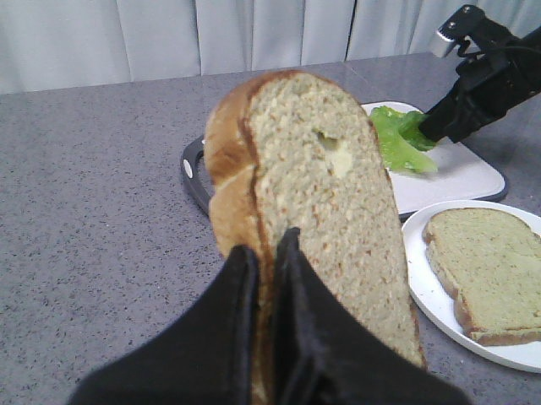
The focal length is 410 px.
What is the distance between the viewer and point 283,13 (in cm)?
71.2

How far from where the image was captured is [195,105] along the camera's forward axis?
0.629m

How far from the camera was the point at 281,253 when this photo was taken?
0.383 ft

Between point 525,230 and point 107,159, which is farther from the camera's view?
point 107,159

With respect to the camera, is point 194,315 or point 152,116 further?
point 152,116

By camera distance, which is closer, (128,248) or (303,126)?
(303,126)

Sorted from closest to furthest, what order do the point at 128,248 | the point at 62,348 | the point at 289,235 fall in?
1. the point at 289,235
2. the point at 62,348
3. the point at 128,248

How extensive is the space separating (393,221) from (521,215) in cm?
30.4

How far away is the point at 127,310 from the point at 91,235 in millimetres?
102

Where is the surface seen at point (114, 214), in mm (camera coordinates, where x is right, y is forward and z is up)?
(-161, 429, -32)

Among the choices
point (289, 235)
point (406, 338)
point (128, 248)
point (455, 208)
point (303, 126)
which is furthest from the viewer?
point (455, 208)

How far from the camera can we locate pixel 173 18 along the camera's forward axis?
65.0 cm

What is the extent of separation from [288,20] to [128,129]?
34.6 cm

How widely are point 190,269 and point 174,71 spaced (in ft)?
1.418

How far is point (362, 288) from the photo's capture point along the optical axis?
0.154 meters

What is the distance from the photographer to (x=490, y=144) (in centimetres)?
56.2

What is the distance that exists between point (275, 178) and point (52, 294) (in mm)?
300

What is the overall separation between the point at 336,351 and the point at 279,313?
0.118 feet

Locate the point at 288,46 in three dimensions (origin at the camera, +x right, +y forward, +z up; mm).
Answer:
(32, 754, 249)

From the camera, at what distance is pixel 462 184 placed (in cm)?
47.7

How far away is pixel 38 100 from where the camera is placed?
2.047 feet

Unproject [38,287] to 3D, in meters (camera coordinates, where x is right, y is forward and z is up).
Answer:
(-0.197, 0.354, -0.088)

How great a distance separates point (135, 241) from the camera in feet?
1.311
